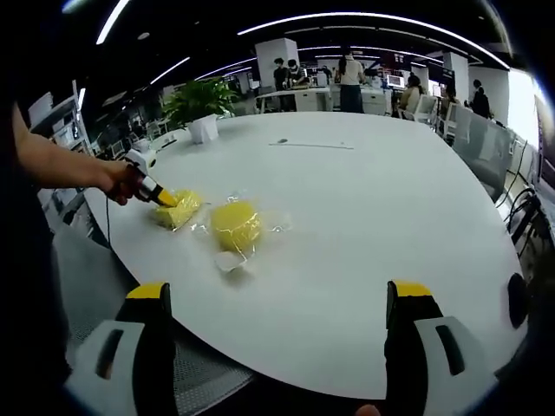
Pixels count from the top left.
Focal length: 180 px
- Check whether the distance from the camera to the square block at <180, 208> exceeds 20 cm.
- yes
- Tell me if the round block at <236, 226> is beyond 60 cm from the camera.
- no
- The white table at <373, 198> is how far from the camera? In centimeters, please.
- 32 cm
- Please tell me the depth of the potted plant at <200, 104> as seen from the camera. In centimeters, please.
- 70 cm
